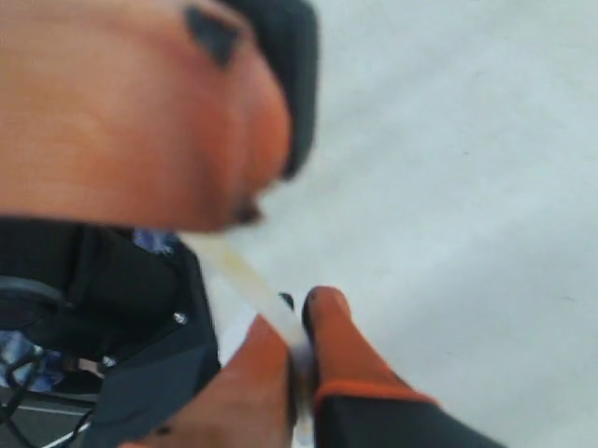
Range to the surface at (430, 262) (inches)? I'd say 12.6 in.
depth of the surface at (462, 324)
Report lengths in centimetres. Depth: 29.1 cm.
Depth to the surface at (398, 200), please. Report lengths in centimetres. The depth is 35.3 cm.
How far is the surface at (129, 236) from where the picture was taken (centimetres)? Depth: 41.7 cm.
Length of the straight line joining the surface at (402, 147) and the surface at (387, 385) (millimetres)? ~317 mm
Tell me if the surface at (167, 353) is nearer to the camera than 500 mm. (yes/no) yes
